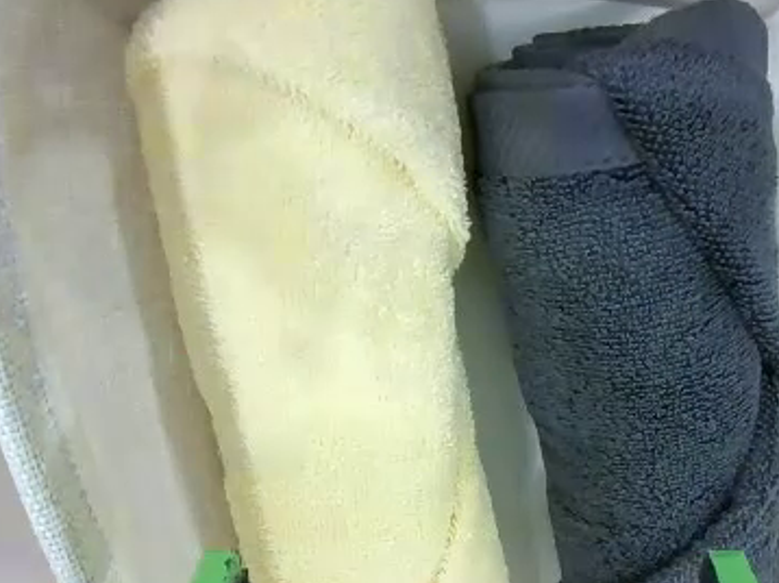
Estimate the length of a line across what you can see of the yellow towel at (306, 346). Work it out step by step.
Physical size ≈ 6.5 cm
Opposite edges: (194, 371), (454, 315)
Apparent size = √((454 - 194)² + (371 - 315)²) = 266 px
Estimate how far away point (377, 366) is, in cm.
17.6
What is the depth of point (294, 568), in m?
0.197
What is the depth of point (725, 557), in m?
0.127
